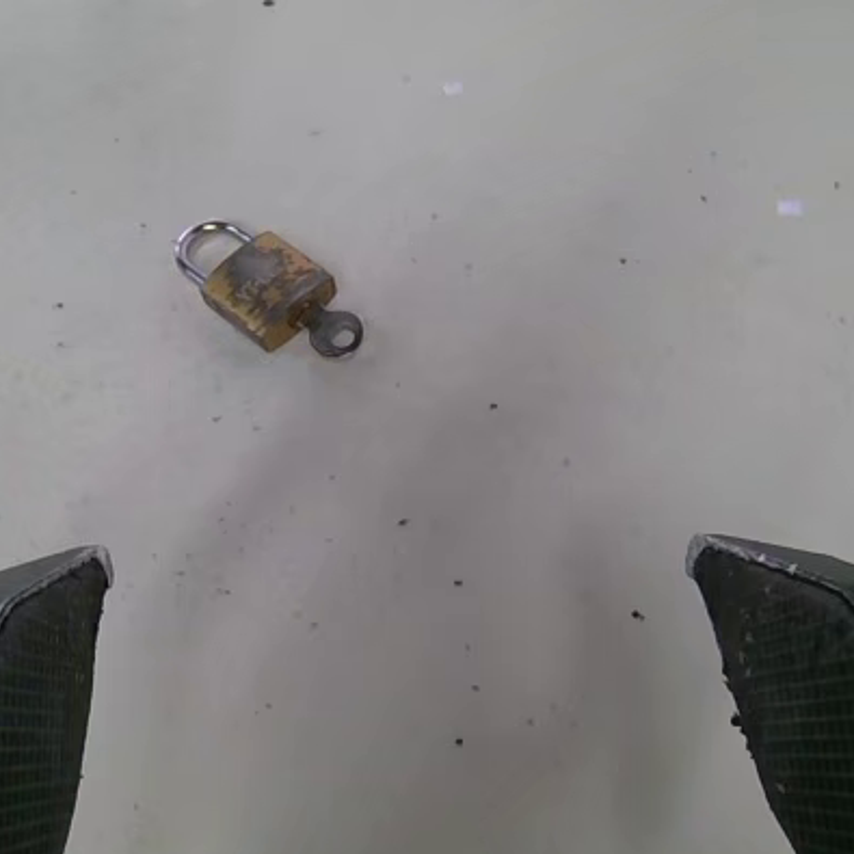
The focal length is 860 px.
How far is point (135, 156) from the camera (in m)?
0.20
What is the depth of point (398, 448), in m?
0.16
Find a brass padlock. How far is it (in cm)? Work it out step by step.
Pixel: (267, 286)
Edges: (239, 330), (300, 251)
Apparent span = √((300 − 239)² + (330 − 251)²) = 100 px
Real span ≈ 2.1 cm
Distance from the camera = focal length × real span ÷ apparent span = 860 × 2.1 ÷ 100 = 18.1 cm
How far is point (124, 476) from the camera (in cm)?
16.7
